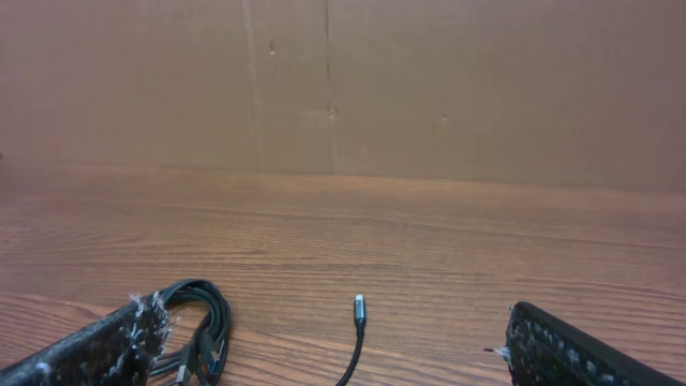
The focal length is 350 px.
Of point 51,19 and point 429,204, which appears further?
point 51,19

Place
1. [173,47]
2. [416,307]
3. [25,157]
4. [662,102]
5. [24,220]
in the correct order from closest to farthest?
[416,307]
[662,102]
[24,220]
[173,47]
[25,157]

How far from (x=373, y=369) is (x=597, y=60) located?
526 mm

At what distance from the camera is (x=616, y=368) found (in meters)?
0.06

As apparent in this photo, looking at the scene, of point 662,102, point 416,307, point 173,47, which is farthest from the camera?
point 173,47

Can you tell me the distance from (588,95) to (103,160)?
3.067ft

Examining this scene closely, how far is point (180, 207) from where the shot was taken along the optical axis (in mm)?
561

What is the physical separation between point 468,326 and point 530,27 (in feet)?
1.42

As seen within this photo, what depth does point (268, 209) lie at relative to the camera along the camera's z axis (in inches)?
21.30

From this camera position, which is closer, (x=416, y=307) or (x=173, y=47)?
(x=416, y=307)

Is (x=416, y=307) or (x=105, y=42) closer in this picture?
(x=416, y=307)

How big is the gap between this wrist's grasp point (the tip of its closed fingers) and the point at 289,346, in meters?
0.24

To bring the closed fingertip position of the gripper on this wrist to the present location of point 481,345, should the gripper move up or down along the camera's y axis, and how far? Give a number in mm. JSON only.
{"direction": "down", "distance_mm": 99}

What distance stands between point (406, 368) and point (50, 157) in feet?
2.99

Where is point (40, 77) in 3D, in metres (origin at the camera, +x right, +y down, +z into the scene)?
(-0.618, -0.235, 0.710)

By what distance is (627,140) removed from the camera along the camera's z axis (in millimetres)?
532

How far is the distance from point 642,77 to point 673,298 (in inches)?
12.90

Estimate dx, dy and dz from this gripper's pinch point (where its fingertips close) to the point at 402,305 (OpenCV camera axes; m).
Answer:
(0.063, 0.079, 0.253)

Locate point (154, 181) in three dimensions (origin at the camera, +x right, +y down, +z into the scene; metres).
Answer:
(-0.352, -0.018, 0.659)

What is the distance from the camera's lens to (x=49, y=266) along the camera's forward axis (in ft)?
1.41

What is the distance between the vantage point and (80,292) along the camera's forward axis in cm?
38.3

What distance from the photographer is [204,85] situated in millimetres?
642

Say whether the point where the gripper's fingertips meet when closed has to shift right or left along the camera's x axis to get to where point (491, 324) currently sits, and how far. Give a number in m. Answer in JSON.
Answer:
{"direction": "right", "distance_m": 0.141}

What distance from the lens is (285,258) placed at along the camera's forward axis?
0.42 m

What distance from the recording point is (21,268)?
16.81 inches

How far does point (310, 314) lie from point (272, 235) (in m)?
0.16

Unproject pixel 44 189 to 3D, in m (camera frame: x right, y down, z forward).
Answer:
(-0.557, -0.004, 0.649)
